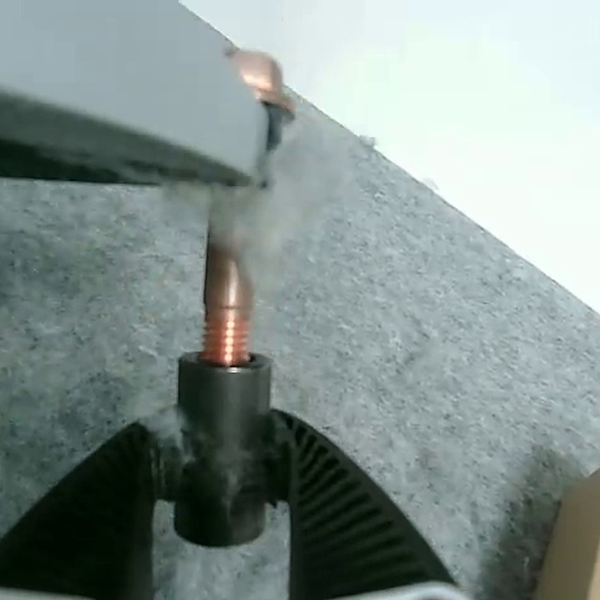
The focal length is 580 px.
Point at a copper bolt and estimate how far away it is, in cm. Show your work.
Pixel: (228, 287)
Edge pixels: (224, 365), (230, 251)
Apparent span = √((230 − 224)² + (365 − 251)²) = 114 px
Physical span ≈ 2.3 cm
Distance = focal length × physical span ÷ apparent span = 580 × 2.3 ÷ 114 = 11.7 cm
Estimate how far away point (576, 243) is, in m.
0.419
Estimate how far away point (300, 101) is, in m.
0.496
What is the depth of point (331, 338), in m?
0.300
